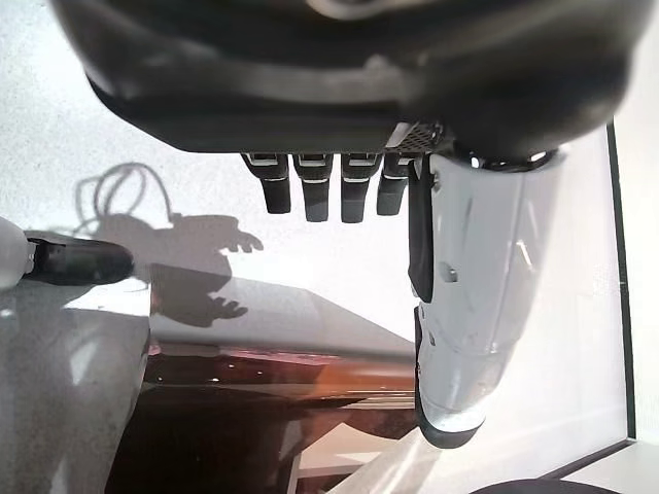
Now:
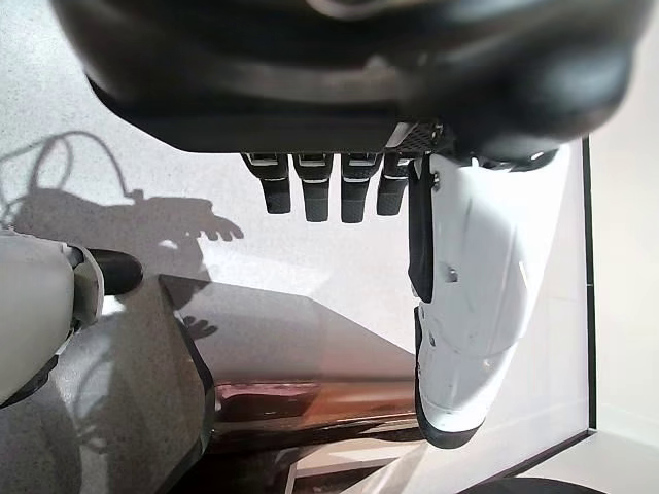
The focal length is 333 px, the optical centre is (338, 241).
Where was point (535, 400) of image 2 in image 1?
[564, 406]
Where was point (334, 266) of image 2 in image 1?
[334, 258]
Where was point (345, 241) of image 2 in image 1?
[346, 233]
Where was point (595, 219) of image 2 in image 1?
[626, 212]
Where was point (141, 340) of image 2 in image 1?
[134, 328]
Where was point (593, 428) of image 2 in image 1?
[633, 438]
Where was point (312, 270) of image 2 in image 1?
[311, 262]
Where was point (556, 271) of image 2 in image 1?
[583, 267]
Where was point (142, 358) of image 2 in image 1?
[135, 347]
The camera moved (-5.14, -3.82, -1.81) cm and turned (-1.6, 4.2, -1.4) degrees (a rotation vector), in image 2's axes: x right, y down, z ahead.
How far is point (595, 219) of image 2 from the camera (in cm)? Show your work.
In image 1: (626, 212)
Lens distortion: small
Without the rotation = (626, 212) rotated by (1.6, -4.2, 1.4) degrees = (587, 211)
Parallax in x = 587 - 595 = -8 px, too small to triangulate
Depth ≈ 154.4 cm
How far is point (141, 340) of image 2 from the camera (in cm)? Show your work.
In image 1: (134, 328)
Lens distortion: small
Without the rotation = (134, 328) rotated by (1.6, -4.2, 1.4) degrees = (98, 317)
Parallax in x = 98 - 141 = -43 px
Pixels from centre = 98 - 338 = -240 px
Depth = (focal length * move right - pixels from centre * move ahead) / parallax = (333 * (-5.14) - (-240) * (-1.81)) / (-43) = (-1711.62 - 434.4) / (-43) = -2146.02 / (-43) = 49.9 cm
